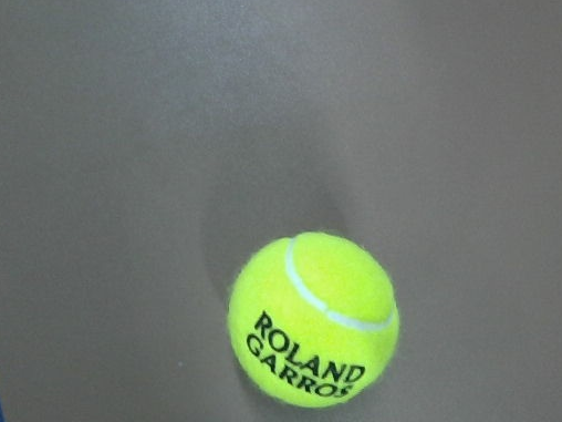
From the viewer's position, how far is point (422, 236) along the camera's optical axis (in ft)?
0.83

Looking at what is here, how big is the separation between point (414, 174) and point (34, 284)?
0.19m

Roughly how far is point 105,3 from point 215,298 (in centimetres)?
15.1

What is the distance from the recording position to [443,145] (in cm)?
25.6

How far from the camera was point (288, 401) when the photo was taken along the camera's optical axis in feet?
0.65

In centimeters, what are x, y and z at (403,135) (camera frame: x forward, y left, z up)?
(25.5, -6.1, 3.8)

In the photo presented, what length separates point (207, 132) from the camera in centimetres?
24.8

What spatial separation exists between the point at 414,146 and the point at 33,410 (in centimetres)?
21.9

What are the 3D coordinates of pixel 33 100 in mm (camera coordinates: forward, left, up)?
(243, 116, 52)

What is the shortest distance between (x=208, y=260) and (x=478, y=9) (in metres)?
0.19

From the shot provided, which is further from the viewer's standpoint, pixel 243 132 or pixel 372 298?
pixel 243 132

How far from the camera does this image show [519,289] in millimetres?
255

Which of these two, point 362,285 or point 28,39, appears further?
point 28,39

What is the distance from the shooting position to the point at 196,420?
9.44 inches

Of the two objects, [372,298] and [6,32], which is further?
[6,32]

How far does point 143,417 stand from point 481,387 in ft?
0.54

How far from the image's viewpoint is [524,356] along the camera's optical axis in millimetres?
254

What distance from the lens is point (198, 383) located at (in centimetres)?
24.1

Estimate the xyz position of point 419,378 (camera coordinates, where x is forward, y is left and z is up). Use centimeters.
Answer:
(24.9, -6.8, -8.2)

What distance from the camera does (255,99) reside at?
0.25m

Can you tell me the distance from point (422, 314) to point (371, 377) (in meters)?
0.07
